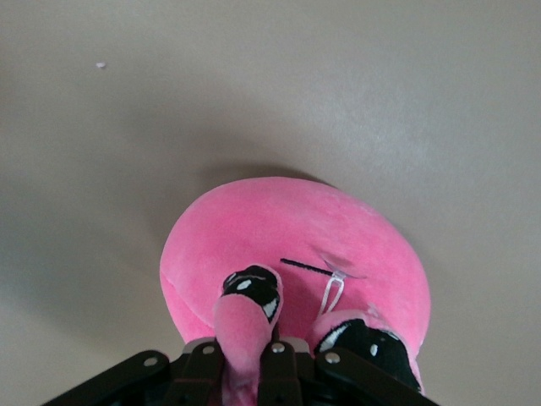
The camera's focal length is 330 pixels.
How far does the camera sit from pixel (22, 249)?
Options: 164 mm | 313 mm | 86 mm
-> 313 mm
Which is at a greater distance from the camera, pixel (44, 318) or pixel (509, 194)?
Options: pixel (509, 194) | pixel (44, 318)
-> pixel (44, 318)
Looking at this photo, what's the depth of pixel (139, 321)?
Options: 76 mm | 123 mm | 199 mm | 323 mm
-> 323 mm
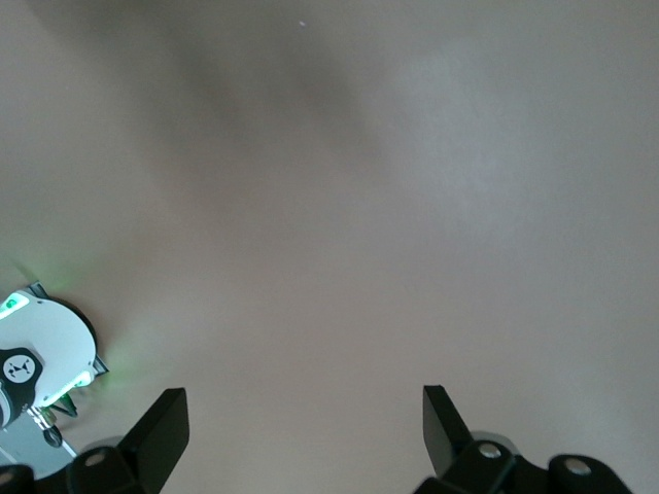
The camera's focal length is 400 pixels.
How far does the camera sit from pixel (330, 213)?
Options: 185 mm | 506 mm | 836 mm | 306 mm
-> 506 mm
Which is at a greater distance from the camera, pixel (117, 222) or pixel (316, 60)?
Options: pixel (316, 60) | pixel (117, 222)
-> pixel (117, 222)
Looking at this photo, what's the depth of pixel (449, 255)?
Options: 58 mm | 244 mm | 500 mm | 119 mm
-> 500 mm
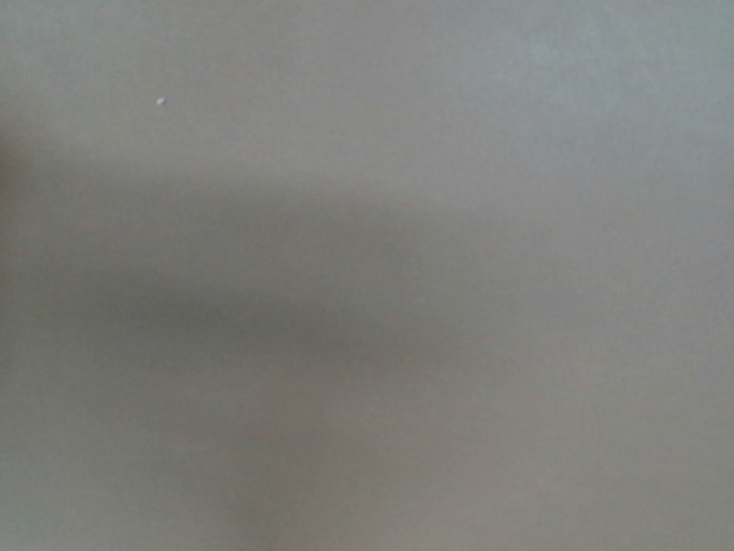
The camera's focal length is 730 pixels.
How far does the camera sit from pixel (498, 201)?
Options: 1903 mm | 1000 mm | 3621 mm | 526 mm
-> 526 mm
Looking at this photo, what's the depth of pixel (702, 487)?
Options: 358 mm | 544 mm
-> 544 mm
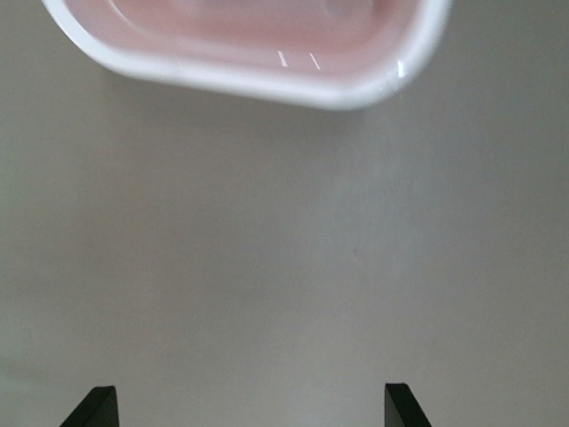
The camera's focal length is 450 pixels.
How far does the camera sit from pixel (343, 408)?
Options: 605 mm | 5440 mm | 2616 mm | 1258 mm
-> 605 mm
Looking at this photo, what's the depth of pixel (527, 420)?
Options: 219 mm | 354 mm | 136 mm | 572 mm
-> 572 mm
